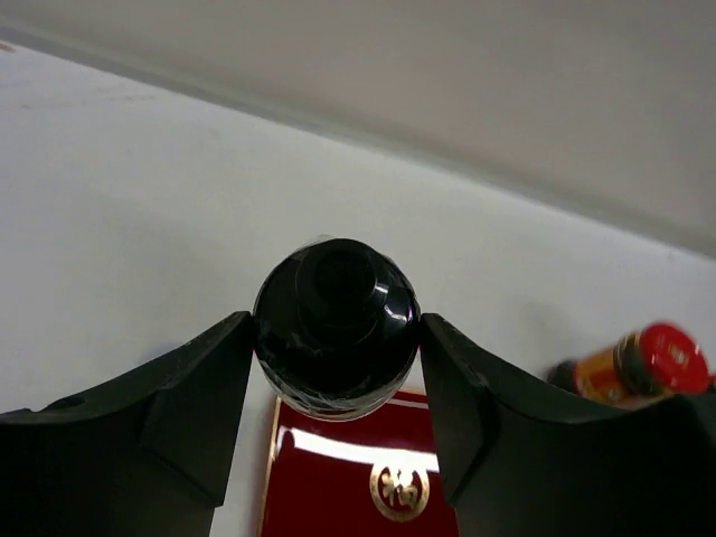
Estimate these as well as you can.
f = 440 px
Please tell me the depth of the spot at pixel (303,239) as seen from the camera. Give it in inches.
18.4 inches.
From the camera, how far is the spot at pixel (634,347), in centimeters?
37.1 centimeters.
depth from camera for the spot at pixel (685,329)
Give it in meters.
0.579 meters.
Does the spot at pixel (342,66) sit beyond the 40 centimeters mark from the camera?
Yes.
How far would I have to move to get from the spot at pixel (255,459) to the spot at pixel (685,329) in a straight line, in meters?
0.682 meters.
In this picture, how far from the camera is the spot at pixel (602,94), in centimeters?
49.7 centimeters.
